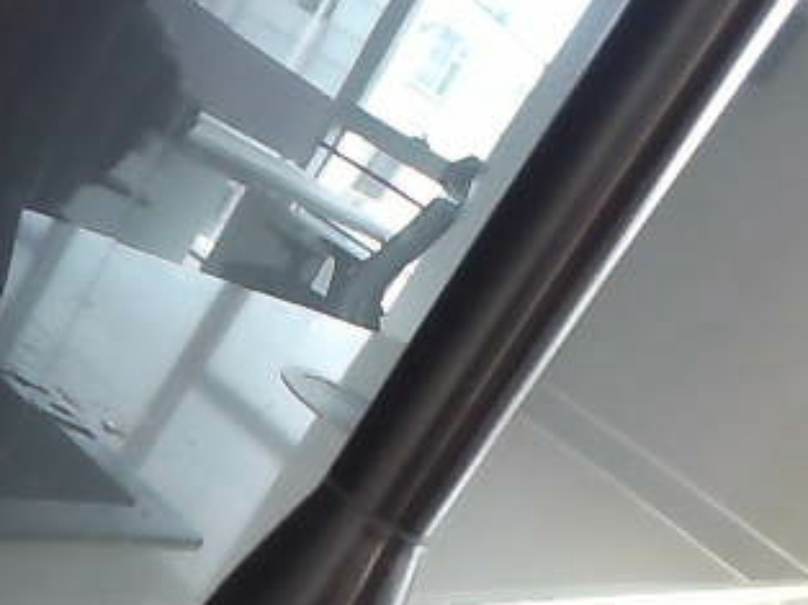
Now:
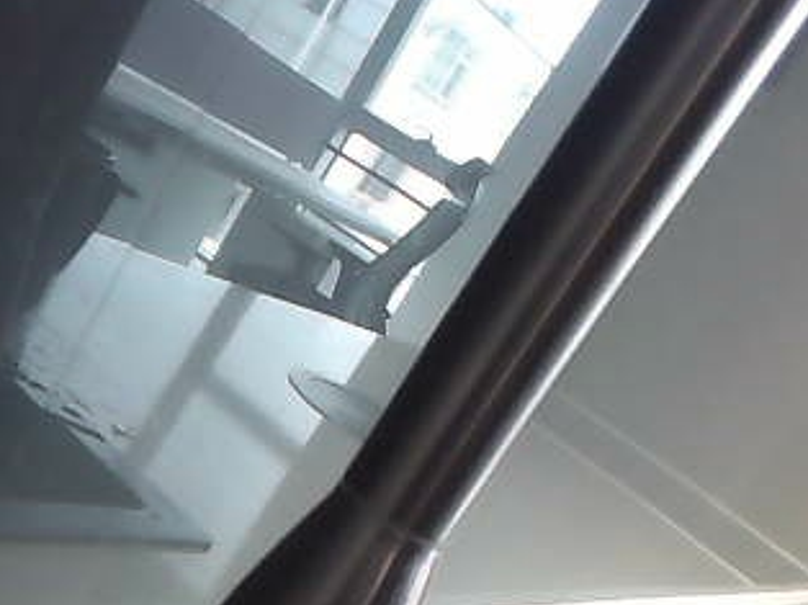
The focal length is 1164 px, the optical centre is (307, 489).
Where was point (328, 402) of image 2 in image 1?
[321, 400]
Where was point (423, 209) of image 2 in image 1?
[417, 207]
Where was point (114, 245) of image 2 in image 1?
[109, 244]
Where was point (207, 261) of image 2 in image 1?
[200, 259]
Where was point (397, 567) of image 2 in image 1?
[383, 563]
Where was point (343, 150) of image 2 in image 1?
[337, 148]
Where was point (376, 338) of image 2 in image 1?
[371, 336]
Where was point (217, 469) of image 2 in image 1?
[206, 467]
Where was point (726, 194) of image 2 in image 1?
[720, 191]
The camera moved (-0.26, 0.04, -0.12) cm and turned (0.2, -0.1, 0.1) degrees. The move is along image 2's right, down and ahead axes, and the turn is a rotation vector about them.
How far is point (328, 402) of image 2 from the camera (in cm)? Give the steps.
Same point in image 1: (321, 400)
Lens distortion: small
Corrected for the turn = (321, 400) rotated by (-0.2, 0.1, -0.1) degrees = (323, 404)
Shift in x = 323 - 328 = -5 px, too small to triangulate
Estimated depth: about 34.5 cm
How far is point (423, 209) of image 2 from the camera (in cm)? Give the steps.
Same point in image 1: (417, 207)
Lens distortion: small
Corrected for the turn = (417, 207) rotated by (-0.2, 0.1, -0.1) degrees = (418, 211)
Shift in x = 418 - 423 = -5 px, too small to triangulate
Estimated depth: about 32.1 cm
